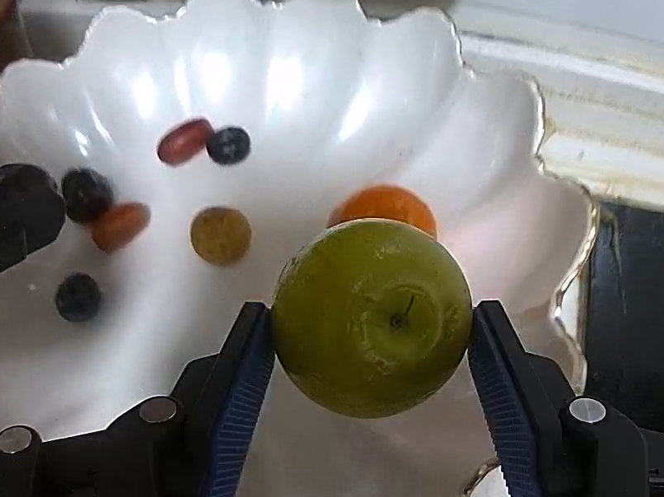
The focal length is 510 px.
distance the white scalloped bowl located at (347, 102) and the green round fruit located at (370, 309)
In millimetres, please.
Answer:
174mm
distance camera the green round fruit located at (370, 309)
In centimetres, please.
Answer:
10.2cm
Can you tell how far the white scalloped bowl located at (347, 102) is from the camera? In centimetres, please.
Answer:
26.3cm
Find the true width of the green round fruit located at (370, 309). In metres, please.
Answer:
0.045m
